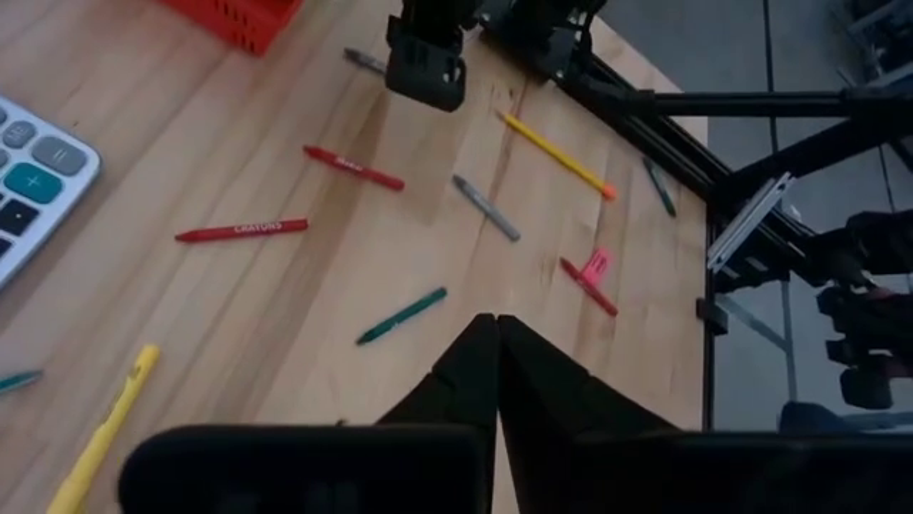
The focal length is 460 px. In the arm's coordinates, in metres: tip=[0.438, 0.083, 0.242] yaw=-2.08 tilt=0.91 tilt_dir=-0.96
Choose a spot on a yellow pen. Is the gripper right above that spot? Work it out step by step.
Yellow pen: at (77, 483)
Going straight down, the gripper lands at: (296, 430)
Offset right in the picture ~ -0.109 m
Offset up in the picture ~ -0.031 m
Picture right, in the arm's axes = (cos(yaw), sin(yaw)) = (cos(-2.08), sin(-2.08)) = (-0.487, -0.873)
Picture up, in the arm's axes = (-sin(yaw), cos(yaw)) = (0.873, -0.487)
Move = offset right * picture right + offset up * picture up = -0.109 * (-0.487, -0.873) + (-0.031) * (0.873, -0.487) = (0.026, 0.110) m
Goal = tip + move = (0.438, 0.083) + (0.026, 0.110) = (0.464, 0.193) m
Length of the move = sqrt(0.026**2 + 0.110**2) = 0.113 m
Lined up (within 0.02 m)? 0.113 >= 0.02, so no
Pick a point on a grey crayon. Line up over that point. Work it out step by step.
Grey crayon: at (471, 192)
Going straight down, the gripper lands at: (296, 430)
Offset right in the picture ~ 0.128 m
Offset up in the picture ~ 0.219 m
Picture right, in the arm's axes = (cos(yaw), sin(yaw)) = (cos(-2.08), sin(-2.08)) = (-0.487, -0.873)
Picture up, in the arm's axes = (-sin(yaw), cos(yaw)) = (0.873, -0.487)
Move = offset right * picture right + offset up * picture up = 0.128 * (-0.487, -0.873) + 0.219 * (0.873, -0.487) = (0.129, -0.218) m
Goal = tip + move = (0.438, 0.083) + (0.129, -0.218) = (0.567, -0.135) m
Length of the move = sqrt(0.129**2 + (-0.218)**2) = 0.253 m
Lined up already (within 0.02 m)? 0.253 >= 0.02, so no
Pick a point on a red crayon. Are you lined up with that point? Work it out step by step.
Red crayon: at (324, 156)
Going straight down, the gripper lands at: (296, 430)
Offset right in the picture ~ -0.011 m (measured parallel to the ground, though from here the point appears right of the landing spot)
Offset up in the picture ~ 0.209 m
Picture right, in the arm's axes = (cos(yaw), sin(yaw)) = (cos(-2.08), sin(-2.08)) = (-0.487, -0.873)
Picture up, in the arm's axes = (-sin(yaw), cos(yaw)) = (0.873, -0.487)
Move = offset right * picture right + offset up * picture up = -0.011 * (-0.487, -0.873) + 0.209 * (0.873, -0.487) = (0.188, -0.092) m
Goal = tip + move = (0.438, 0.083) + (0.188, -0.092) = (0.626, -0.009) m
Length of the move = sqrt(0.188**2 + (-0.092)**2) = 0.209 m
Lined up (within 0.02 m)? 0.209 >= 0.02, so no
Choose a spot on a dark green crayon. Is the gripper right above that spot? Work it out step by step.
Dark green crayon: at (435, 297)
Going straight down, the gripper lands at: (296, 430)
Offset right in the picture ~ 0.097 m
Offset up in the picture ~ 0.109 m
Picture right, in the arm's axes = (cos(yaw), sin(yaw)) = (cos(-2.08), sin(-2.08)) = (-0.487, -0.873)
Picture up, in the arm's axes = (-sin(yaw), cos(yaw)) = (0.873, -0.487)
Move = offset right * picture right + offset up * picture up = 0.097 * (-0.487, -0.873) + 0.109 * (0.873, -0.487) = (0.048, -0.138) m
Goal = tip + move = (0.438, 0.083) + (0.048, -0.138) = (0.486, -0.055) m
Length of the move = sqrt(0.048**2 + (-0.138)**2) = 0.146 m
Lined up (within 0.02 m)? 0.146 >= 0.02, so no
